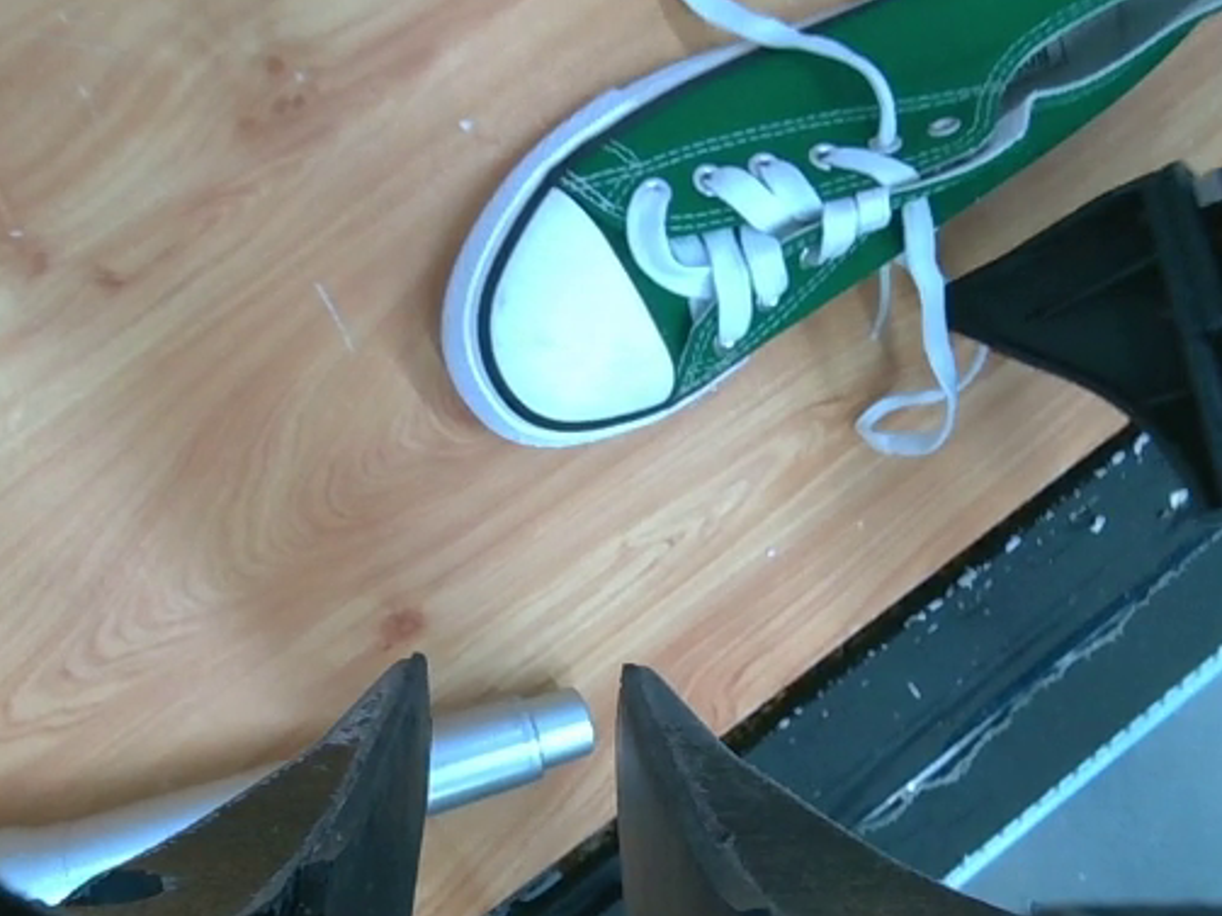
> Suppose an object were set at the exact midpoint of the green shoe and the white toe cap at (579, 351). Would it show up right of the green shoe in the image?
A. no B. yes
A
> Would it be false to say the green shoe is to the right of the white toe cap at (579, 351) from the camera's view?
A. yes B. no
B
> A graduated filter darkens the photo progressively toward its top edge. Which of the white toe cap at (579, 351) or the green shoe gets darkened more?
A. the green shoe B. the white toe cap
A
